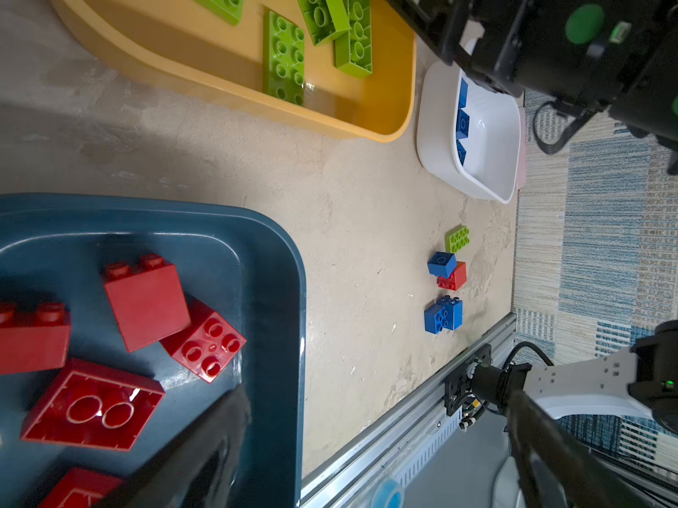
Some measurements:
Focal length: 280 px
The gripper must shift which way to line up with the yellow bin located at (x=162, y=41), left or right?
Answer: Left.
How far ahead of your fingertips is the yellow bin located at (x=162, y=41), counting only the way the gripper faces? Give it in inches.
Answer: About 5.8 inches.
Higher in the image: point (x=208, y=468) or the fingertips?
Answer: The fingertips.
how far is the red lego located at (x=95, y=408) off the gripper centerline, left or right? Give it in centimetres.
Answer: 15.1 centimetres left.
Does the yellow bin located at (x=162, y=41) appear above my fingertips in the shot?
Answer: Yes.
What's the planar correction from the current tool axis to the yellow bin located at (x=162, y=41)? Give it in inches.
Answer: 5.3 inches left and 4.5 inches up.
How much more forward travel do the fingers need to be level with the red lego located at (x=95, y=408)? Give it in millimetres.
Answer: About 35 millimetres.
